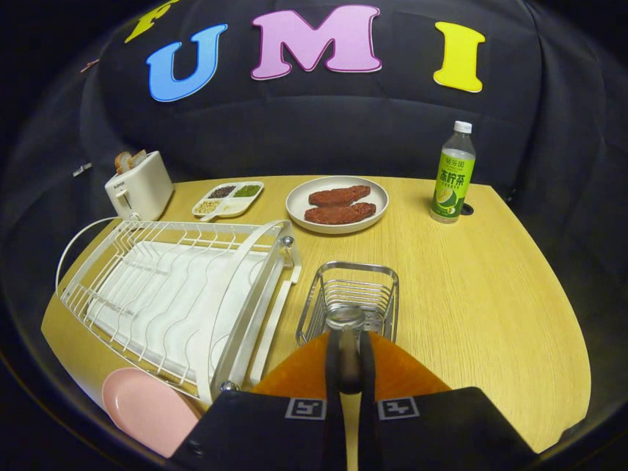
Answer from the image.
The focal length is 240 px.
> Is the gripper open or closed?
Closed or nearly closed
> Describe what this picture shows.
A gripper reaches over a wooden table with a white dish rack, a wire basket, a toaster, a plate of food, a divided dish, a pink dish and a green-labelled bottle, in front of a dark cloth with colourful letters.
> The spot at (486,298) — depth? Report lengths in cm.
24.7 centimeters or so.
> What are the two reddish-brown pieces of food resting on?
A round white plate
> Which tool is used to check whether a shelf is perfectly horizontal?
A spirit level
